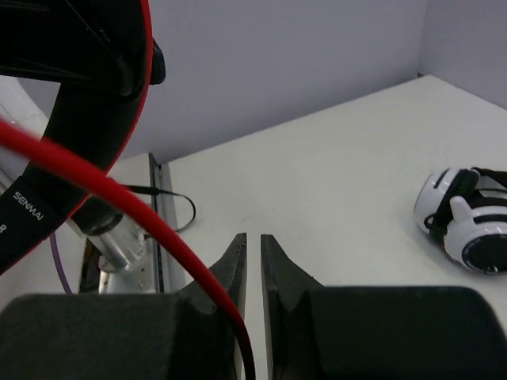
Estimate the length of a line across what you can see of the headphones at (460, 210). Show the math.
True size: about 12.0 cm
Opposite edges: (460, 169), (460, 263)
Size in pixels = 263 - 169 = 94 px
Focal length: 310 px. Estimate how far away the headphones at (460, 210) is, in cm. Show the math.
Distance from the camera = focal length * true size / size in pixels = 310 * 12.0 / 94 = 39.6 cm
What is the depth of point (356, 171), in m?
0.58
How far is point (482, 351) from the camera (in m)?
0.03
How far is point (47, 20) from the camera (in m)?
0.11
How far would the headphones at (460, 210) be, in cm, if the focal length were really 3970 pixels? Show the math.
Distance from the camera = focal length * true size / size in pixels = 3970 * 12.0 / 94 = 506.8 cm
